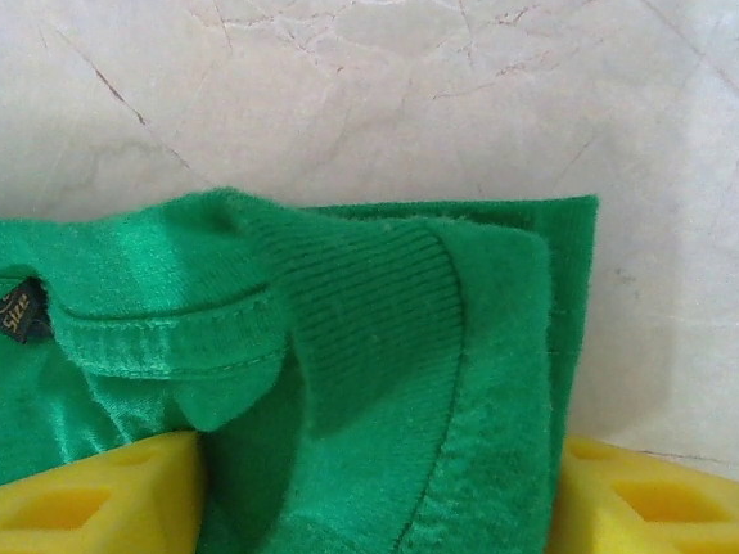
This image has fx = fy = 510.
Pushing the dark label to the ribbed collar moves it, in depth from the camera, closer
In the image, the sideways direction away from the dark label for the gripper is right.
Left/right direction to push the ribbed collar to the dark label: left.
